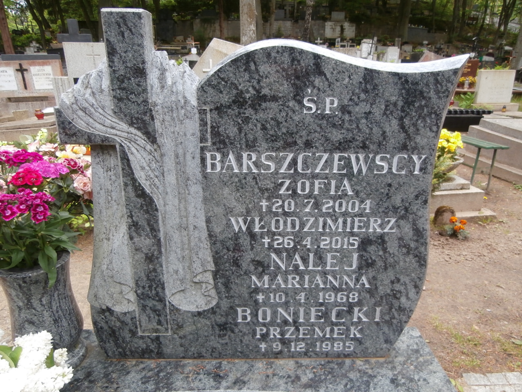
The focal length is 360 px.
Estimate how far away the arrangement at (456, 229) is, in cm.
260.0
